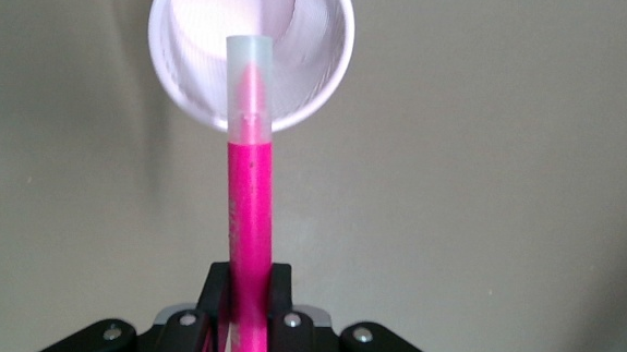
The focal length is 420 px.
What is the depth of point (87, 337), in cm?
10.9
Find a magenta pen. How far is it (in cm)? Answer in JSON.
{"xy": [250, 52], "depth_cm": 13.8}
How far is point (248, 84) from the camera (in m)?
0.140
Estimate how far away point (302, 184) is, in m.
0.349
